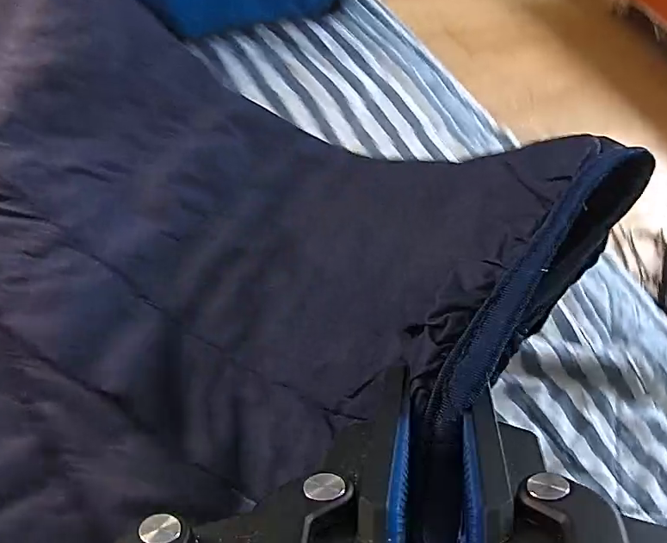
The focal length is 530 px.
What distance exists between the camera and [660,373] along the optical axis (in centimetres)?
34.0

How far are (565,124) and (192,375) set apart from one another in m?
0.976

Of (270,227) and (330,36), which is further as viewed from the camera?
(330,36)

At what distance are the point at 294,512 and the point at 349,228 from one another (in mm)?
215

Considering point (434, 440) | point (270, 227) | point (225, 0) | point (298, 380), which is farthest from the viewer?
point (225, 0)

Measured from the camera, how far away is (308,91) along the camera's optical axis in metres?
0.413

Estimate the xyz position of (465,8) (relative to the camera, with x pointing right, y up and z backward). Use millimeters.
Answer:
(305, 649, -1169)

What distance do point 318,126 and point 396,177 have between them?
133 mm

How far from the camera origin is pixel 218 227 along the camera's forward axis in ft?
0.980

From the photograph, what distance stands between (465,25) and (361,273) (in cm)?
106.8

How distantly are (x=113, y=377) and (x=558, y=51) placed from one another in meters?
1.268

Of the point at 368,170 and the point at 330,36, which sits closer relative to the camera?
the point at 368,170

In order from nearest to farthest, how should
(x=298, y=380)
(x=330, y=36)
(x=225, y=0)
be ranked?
(x=298, y=380), (x=225, y=0), (x=330, y=36)

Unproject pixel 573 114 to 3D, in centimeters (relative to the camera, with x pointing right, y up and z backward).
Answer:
(50.5, 33.8, -101.8)

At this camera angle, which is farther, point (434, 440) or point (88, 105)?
point (88, 105)

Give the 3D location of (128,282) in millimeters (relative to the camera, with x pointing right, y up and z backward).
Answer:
(-112, -6, -274)

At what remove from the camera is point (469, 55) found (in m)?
1.051

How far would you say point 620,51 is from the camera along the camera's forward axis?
4.031 ft

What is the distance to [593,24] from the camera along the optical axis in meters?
1.287

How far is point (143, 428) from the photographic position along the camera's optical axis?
0.784 feet

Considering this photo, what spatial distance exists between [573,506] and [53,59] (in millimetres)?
378

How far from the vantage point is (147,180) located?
308mm

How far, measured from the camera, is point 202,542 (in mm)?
73
